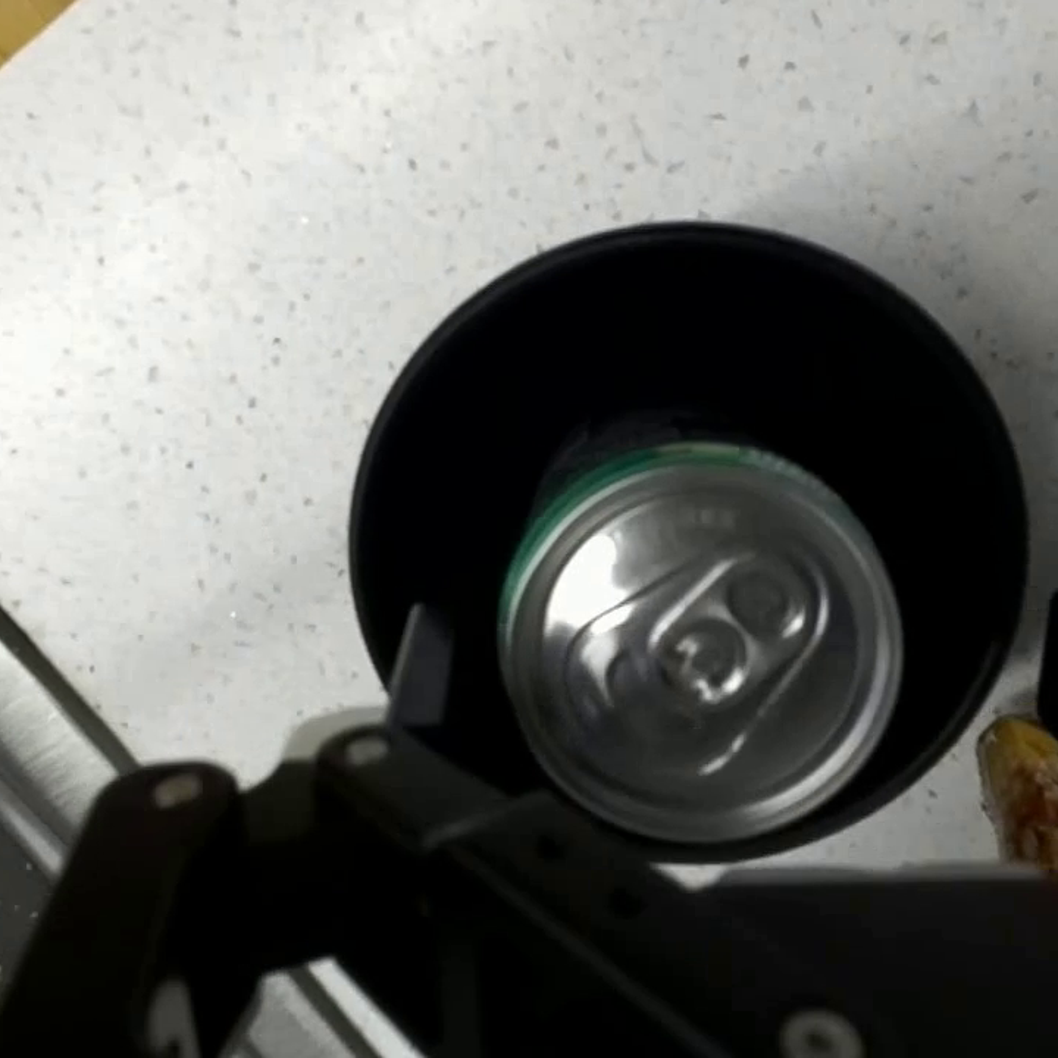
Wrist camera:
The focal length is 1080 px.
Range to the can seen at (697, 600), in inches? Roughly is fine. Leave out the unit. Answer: 6
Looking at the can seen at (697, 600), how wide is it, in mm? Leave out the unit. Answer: 58
